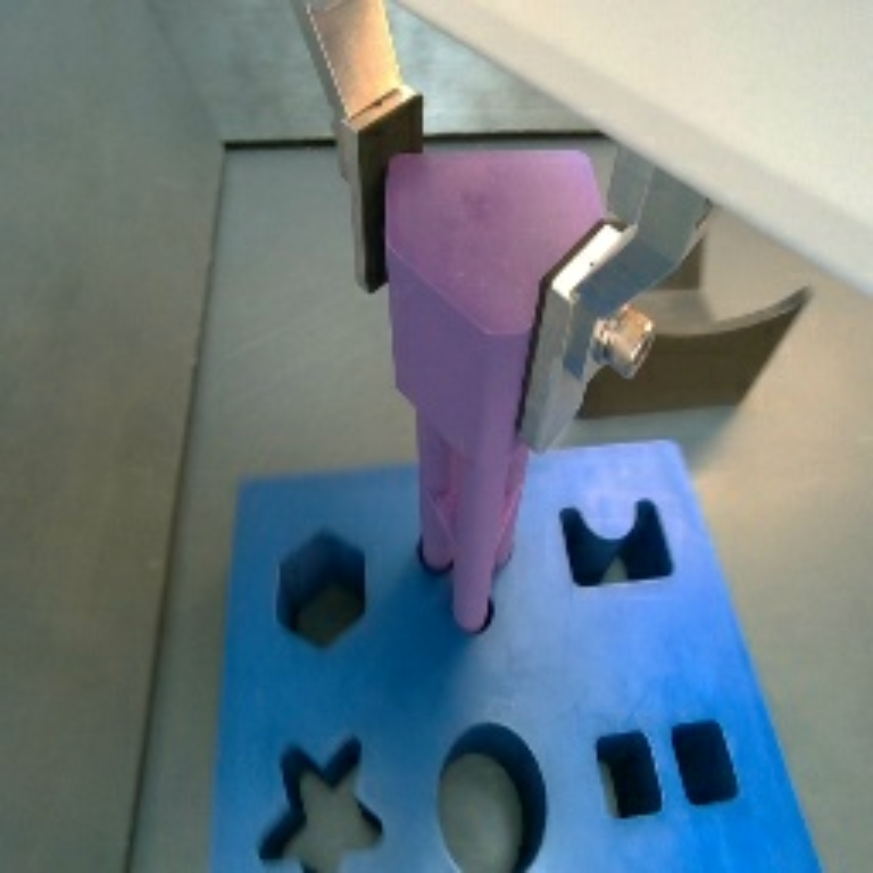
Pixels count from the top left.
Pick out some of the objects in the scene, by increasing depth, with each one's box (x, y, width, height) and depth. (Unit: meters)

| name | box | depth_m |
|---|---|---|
| blue shape sorter board | [211, 443, 607, 430] | 0.229 |
| brown curved block | [580, 290, 232, 129] | 0.325 |

